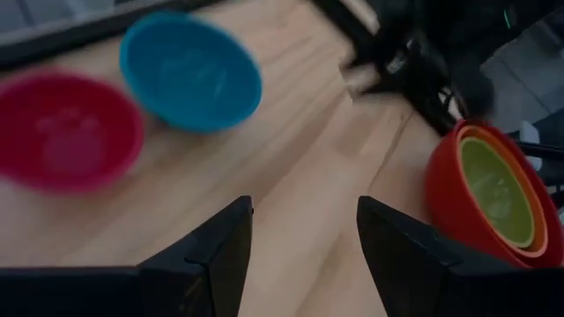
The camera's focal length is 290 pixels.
> Sideways, where's the pink bowl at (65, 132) compared to the fingertips, in millimeters? Tell me briefly.
Close to 227mm to the left.
> How much further along its pointing direction must the tool tip go to reach the level of the pink bowl, in millimeters? Tell me briefly.
Looks like 175mm.
